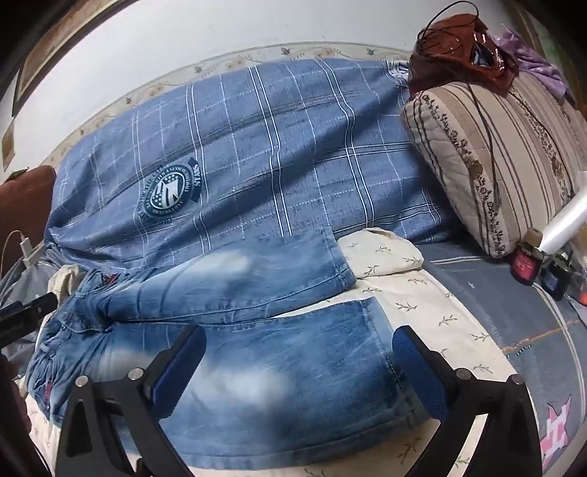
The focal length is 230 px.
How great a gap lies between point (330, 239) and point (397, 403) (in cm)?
25.6

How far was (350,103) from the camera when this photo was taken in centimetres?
35.2

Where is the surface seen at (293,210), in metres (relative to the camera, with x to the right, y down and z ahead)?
(-0.008, -0.086, 0.401)

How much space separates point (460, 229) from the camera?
0.39 metres

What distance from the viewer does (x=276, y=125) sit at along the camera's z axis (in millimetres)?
388

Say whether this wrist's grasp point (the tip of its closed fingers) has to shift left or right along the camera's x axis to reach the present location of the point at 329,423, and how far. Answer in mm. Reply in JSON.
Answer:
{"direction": "right", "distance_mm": 25}

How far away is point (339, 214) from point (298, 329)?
23.9cm

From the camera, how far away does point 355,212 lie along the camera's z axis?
39.2 cm

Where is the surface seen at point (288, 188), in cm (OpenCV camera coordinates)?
(-1.6, -13.0, 40.5)

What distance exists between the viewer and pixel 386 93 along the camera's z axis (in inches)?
13.83

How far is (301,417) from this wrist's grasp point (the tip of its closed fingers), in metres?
0.10

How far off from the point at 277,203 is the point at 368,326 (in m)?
0.29

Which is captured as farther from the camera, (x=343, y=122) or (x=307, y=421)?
(x=343, y=122)

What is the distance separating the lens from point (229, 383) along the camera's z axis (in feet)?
0.63

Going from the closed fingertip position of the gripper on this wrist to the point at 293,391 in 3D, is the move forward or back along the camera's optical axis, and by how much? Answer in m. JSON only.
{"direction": "forward", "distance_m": 0.048}

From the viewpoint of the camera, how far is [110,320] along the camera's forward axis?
0.27 meters

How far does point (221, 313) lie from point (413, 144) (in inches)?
16.68

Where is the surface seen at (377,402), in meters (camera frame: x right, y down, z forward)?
(0.065, 0.116, 0.147)

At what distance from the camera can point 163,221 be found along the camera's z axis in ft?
1.35

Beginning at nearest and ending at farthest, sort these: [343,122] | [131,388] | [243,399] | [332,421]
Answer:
1. [131,388]
2. [332,421]
3. [243,399]
4. [343,122]

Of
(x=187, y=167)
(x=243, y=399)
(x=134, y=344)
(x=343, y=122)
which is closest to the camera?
(x=243, y=399)

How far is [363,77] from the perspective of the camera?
0.35 metres

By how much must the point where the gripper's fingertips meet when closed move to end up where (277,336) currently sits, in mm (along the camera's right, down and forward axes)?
(-22, 45, 97)

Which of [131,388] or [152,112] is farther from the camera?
[152,112]

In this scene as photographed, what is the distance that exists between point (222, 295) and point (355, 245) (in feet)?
0.68

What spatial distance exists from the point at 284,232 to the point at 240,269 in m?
0.12

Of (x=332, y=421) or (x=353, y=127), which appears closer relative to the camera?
(x=332, y=421)
